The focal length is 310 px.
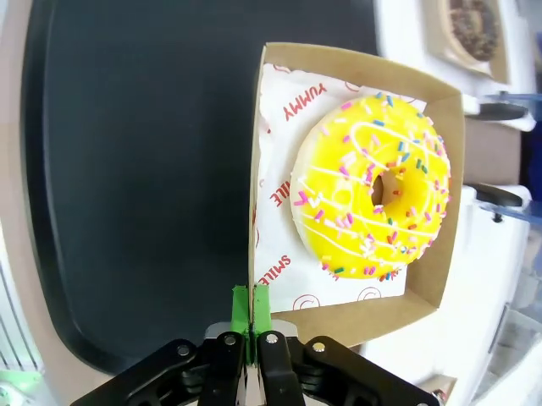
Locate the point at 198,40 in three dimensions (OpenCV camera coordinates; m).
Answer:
(-0.051, -0.118, 0.187)

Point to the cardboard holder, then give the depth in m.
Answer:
(428,297), 0.167 m

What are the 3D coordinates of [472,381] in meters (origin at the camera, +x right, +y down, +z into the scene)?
(0.364, 0.313, 0.404)

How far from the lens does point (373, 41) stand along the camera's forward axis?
21.7 centimetres

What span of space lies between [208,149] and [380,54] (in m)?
0.154

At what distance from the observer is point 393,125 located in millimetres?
114

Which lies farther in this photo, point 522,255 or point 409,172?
point 522,255

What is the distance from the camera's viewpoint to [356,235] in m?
0.119

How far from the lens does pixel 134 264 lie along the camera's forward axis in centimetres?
20.3

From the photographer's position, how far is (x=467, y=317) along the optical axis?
349 millimetres

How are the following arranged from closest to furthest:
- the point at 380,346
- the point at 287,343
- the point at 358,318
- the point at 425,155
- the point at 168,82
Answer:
the point at 287,343 < the point at 425,155 < the point at 358,318 < the point at 168,82 < the point at 380,346

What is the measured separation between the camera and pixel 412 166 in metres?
0.122

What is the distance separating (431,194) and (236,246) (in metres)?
0.144

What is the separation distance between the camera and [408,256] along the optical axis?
5.21 inches

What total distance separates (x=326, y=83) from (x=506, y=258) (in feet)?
1.382

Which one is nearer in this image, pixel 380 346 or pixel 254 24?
pixel 254 24

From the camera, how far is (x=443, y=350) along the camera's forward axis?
34.3cm

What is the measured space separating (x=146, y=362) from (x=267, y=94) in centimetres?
11.2
